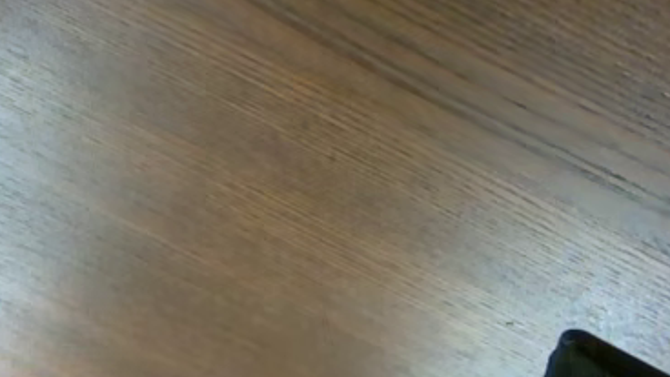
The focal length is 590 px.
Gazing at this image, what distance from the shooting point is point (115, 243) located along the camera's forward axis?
0.25m

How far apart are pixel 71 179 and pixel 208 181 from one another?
0.196ft

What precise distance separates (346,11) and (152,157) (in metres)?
0.09

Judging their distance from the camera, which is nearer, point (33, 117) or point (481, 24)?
point (481, 24)

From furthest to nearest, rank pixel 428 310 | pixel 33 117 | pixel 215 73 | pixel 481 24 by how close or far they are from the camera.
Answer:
1. pixel 428 310
2. pixel 33 117
3. pixel 215 73
4. pixel 481 24

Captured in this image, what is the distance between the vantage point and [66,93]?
0.674 feet

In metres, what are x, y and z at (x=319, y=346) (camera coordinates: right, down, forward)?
(-0.008, 0.068, 0.262)

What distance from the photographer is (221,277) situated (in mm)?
247

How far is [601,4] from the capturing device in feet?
0.54

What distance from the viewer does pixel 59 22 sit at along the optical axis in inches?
7.47

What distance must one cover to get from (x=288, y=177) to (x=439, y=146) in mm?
54

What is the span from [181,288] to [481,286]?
124mm

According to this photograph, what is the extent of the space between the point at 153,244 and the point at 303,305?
0.07 m

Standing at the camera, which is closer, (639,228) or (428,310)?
(639,228)

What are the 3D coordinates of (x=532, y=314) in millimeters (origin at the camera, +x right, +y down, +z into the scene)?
(72, 46, 231)

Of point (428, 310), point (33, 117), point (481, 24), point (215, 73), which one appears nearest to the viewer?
point (481, 24)

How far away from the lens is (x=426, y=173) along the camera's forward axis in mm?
203

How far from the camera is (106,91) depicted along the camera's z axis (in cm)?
20.3

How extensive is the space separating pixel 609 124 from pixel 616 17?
3.3 cm

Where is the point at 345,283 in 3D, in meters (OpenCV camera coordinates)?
(0.003, 0.037, 0.238)

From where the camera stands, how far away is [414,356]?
255 mm

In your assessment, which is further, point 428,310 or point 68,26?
point 428,310

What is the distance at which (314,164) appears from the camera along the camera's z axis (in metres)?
0.21
